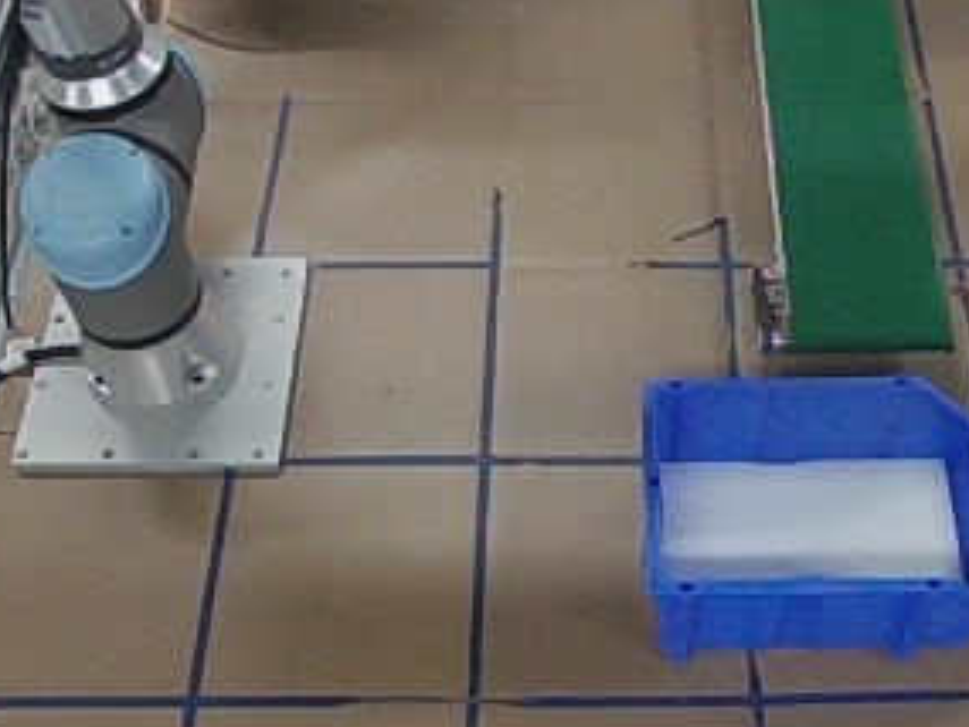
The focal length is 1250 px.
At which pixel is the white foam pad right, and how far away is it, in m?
(827, 514), 1.113 m
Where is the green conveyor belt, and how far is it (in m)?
(844, 147), 1.288 m
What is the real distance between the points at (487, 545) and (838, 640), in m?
0.32
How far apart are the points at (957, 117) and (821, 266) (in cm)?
34.1
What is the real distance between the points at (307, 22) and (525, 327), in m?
0.54
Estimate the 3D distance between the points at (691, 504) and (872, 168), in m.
0.42
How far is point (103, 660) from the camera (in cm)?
108.5
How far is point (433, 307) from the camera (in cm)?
127.1
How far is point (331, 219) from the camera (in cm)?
133.2
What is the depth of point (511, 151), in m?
1.38
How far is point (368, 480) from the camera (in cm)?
117.9
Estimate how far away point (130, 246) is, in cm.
103.1
